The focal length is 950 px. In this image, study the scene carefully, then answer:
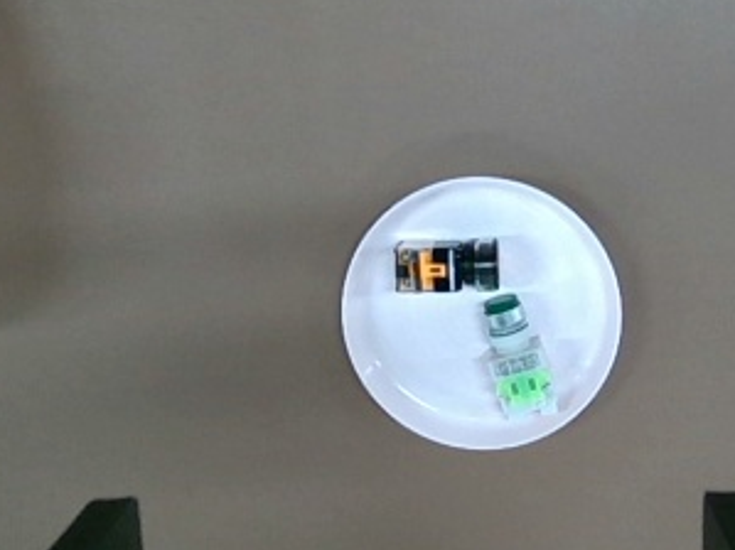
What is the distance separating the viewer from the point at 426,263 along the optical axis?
0.610 meters

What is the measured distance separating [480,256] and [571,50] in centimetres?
14.7

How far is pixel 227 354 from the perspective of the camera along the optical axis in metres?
0.686

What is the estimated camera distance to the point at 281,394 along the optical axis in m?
0.686

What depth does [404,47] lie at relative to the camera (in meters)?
0.616

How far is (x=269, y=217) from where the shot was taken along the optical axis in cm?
65.9

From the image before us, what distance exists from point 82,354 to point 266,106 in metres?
0.222

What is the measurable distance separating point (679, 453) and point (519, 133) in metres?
0.244

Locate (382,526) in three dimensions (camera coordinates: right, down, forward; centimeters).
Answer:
(1.3, 17.5, 69.4)

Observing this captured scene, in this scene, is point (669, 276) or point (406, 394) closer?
point (669, 276)

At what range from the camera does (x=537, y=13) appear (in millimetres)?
594

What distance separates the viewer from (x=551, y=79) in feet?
1.976

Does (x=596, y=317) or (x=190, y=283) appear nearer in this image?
(x=596, y=317)

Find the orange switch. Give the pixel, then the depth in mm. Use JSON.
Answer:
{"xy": [448, 268], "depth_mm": 608}

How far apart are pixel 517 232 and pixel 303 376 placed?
0.593 feet

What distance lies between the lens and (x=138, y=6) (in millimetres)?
642

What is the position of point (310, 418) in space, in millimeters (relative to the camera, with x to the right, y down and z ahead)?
(-37, 98, 686)

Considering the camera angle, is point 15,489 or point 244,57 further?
point 15,489
